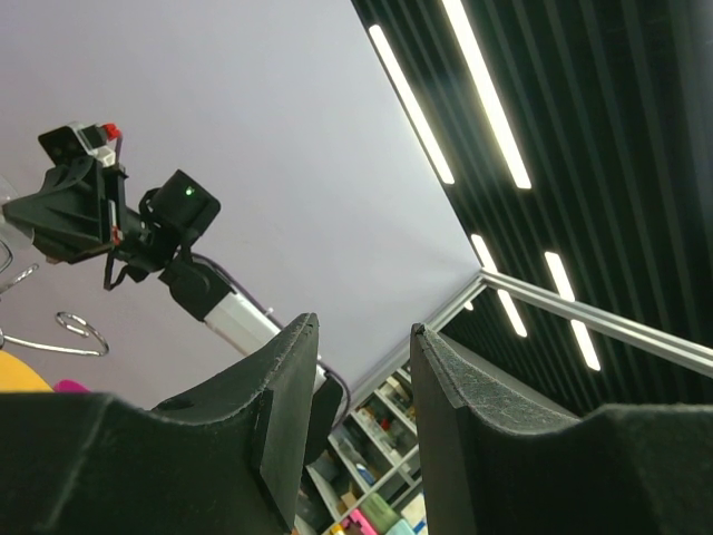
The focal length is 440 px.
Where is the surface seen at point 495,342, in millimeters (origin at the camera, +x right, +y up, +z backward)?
(1391, -751, -4583)

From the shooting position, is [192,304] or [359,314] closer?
[192,304]

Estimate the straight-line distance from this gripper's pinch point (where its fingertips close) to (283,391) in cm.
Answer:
6.2

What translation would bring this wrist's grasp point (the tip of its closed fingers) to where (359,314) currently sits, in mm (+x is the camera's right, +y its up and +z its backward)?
(-8, -78, -826)

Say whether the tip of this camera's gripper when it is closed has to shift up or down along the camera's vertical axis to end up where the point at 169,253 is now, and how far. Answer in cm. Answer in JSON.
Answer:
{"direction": "up", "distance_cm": 4.0}

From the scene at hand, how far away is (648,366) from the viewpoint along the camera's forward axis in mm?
2906

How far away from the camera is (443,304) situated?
1083mm

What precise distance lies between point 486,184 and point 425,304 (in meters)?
2.179

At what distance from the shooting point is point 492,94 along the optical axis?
7.532ft

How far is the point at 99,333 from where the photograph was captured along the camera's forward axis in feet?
2.460

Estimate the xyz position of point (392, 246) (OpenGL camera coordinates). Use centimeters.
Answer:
(6.5, 5.5, -97.1)

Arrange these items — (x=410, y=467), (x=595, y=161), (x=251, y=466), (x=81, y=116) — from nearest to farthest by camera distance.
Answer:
(x=251, y=466), (x=81, y=116), (x=595, y=161), (x=410, y=467)

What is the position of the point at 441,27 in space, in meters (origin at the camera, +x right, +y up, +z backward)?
(0.439, 1.365, -2.412)

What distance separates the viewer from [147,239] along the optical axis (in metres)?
0.494

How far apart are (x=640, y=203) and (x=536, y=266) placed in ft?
3.761

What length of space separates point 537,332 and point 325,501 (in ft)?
8.483

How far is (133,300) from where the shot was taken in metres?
0.760

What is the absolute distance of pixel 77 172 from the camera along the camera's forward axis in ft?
1.382

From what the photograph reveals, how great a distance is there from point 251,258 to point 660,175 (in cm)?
186.5

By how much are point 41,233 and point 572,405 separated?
4.675 metres

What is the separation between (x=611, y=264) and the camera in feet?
8.199

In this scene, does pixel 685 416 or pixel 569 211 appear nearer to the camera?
pixel 685 416

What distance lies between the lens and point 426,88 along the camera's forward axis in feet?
9.389

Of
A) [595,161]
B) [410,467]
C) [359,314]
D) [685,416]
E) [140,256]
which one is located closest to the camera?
[685,416]

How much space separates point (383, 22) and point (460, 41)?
78.6 centimetres

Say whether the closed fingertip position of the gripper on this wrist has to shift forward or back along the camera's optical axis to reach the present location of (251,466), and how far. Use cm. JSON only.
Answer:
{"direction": "back", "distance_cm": 8.3}

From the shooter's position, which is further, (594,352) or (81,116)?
(594,352)
